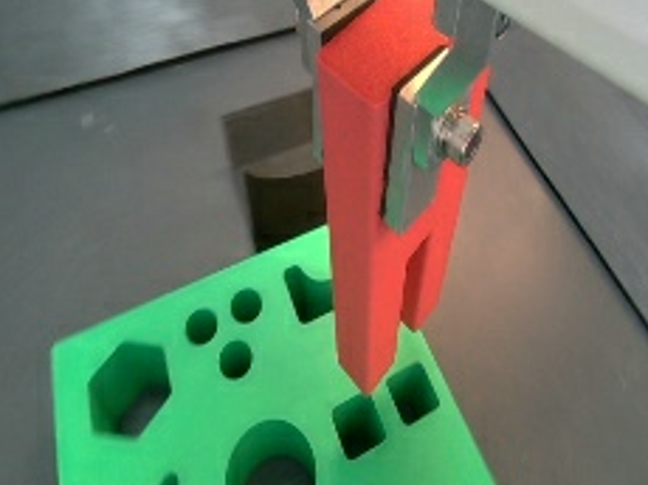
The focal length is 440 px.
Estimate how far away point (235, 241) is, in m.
0.40
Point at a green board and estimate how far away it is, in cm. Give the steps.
Position in the image: (170, 410)
Endpoints: (57, 422), (463, 422)
Span in the image = 463 − 57 = 406 px
Real span ≈ 24.9 cm
Distance from the camera = focal length × real span / span in the image = 440 × 24.9 / 406 = 27.0 cm
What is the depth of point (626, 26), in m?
0.06
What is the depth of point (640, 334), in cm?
36.5
